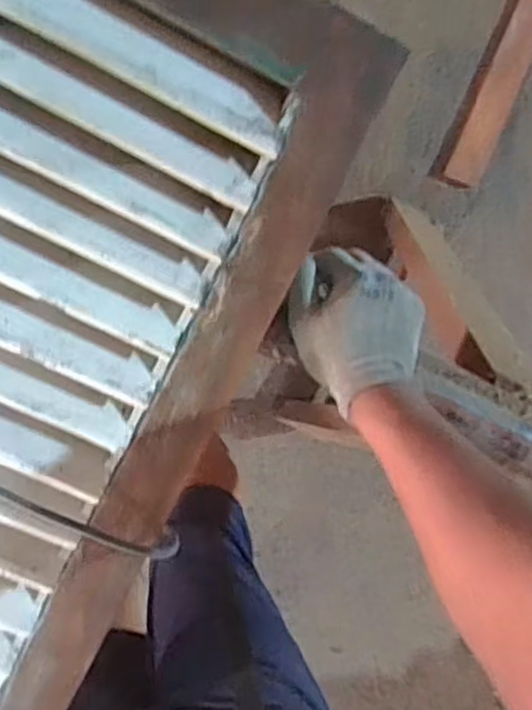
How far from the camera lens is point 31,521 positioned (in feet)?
1.593

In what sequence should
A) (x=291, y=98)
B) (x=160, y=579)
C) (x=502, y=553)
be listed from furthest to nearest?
(x=160, y=579) > (x=291, y=98) > (x=502, y=553)

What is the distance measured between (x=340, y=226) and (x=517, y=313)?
40.3 cm

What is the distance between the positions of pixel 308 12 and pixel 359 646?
4.538 ft

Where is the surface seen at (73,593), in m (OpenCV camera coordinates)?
(-0.149, 0.180, 0.514)

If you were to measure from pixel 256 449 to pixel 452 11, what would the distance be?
0.910 meters

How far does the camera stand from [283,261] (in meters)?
0.481

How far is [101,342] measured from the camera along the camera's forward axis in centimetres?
47.2

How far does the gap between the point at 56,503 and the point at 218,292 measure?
19.8 centimetres

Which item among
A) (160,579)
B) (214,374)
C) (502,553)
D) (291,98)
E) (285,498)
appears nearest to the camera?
(502,553)

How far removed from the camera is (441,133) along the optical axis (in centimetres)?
121.8

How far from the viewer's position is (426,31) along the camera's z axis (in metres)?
1.169

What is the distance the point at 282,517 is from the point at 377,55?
1.087 metres

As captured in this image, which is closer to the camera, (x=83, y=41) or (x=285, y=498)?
(x=83, y=41)

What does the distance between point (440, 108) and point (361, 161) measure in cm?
18.1

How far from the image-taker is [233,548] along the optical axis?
2.506ft

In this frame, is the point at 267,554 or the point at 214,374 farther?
the point at 267,554

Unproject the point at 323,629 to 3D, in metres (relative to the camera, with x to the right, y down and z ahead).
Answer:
(0.115, 0.576, 1.485)

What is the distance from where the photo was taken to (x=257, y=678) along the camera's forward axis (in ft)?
1.916

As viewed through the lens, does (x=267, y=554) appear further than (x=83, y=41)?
Yes

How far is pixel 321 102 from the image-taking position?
448 millimetres

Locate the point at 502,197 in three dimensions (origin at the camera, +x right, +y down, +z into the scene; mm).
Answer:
(454, -309, 1277)

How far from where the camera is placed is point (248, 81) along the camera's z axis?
456 mm
